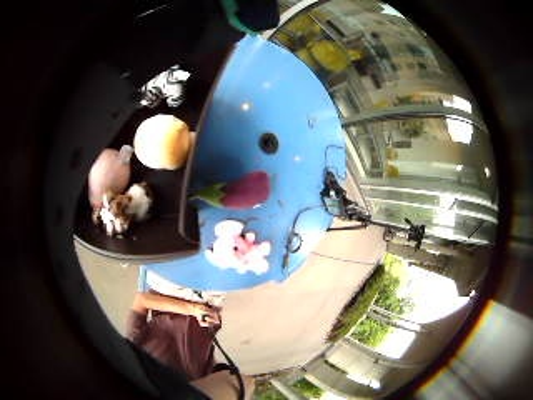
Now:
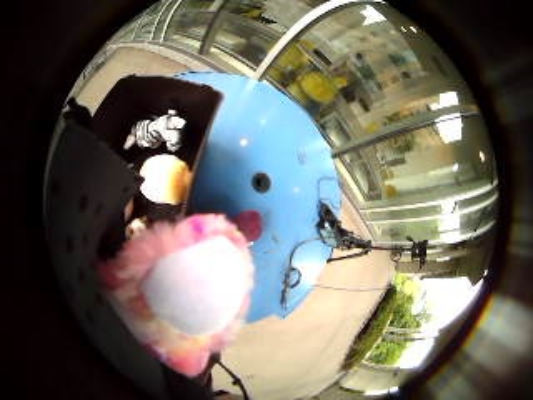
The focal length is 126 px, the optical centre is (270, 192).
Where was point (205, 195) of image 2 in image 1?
[211, 154]
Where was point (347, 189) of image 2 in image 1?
[350, 161]
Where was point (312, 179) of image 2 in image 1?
[320, 145]
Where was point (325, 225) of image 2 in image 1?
[330, 193]
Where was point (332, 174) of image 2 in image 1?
[340, 143]
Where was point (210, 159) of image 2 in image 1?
[216, 118]
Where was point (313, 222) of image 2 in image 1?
[319, 189]
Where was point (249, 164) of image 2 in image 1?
[256, 124]
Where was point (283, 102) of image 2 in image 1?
[296, 64]
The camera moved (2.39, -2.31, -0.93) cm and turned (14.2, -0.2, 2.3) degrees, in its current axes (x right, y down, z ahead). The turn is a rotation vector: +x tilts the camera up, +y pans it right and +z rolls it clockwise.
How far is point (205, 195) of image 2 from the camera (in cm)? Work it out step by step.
Same point in image 1: (211, 154)
Lens distortion: small
With the camera's turn undone = (211, 154) rotated by (-14.2, 0.2, -2.3) degrees = (213, 189)
Disparity in x = 213 − 205 = 8 px, too small to triangulate
Depth by eye ≈ 33.7 cm
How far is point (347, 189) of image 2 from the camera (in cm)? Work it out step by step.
Same point in image 1: (350, 161)
Lens distortion: too large to triangulate
Depth by eye ≈ 174.8 cm
